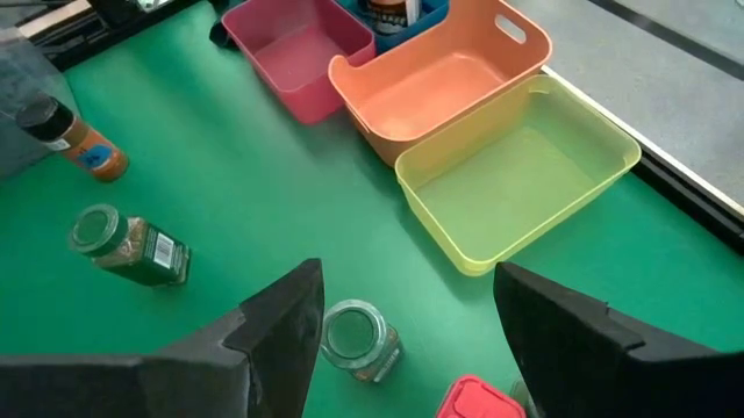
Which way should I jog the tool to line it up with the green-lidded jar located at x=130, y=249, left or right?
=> left
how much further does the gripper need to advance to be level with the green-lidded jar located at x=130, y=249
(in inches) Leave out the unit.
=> 7.7
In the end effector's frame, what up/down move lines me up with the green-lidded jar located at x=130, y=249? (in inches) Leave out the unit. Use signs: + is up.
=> -3.5
